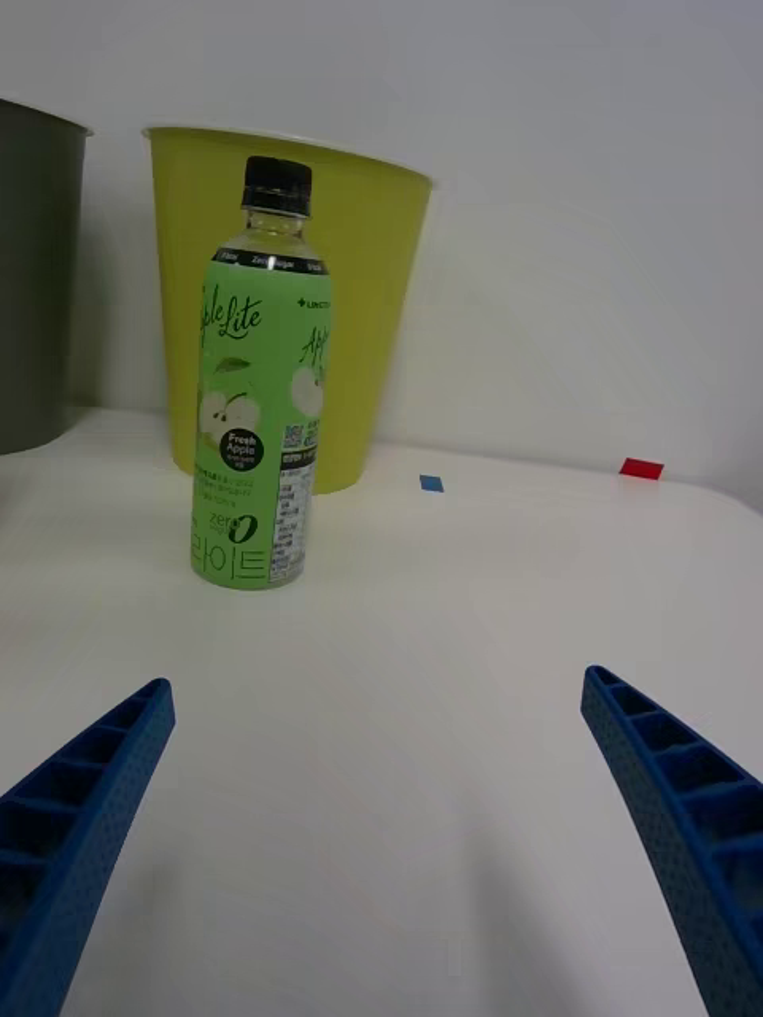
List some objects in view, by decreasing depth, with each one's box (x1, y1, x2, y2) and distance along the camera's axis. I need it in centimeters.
red tape piece: [620, 458, 664, 480], 67.1 cm
blue tape piece: [420, 475, 443, 493], 54.5 cm
dark gray bucket: [0, 100, 87, 453], 39.9 cm
yellow bucket: [146, 127, 432, 493], 39.6 cm
green plastic bottle: [191, 157, 331, 590], 27.8 cm

